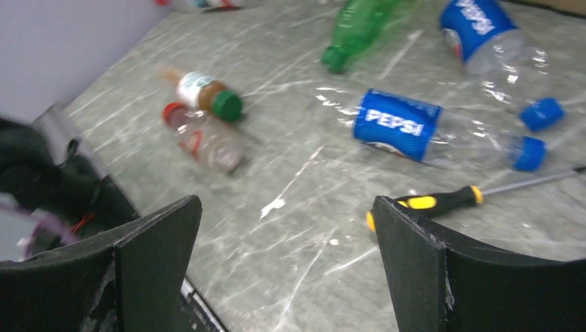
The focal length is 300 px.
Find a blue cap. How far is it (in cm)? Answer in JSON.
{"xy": [542, 114], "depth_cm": 27.4}
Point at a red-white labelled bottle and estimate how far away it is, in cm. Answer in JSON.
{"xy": [208, 138], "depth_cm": 34.4}
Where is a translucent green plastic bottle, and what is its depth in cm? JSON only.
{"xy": [363, 16], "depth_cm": 37.9}
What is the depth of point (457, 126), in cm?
32.3
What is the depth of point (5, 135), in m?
0.32
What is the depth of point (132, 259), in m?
0.09
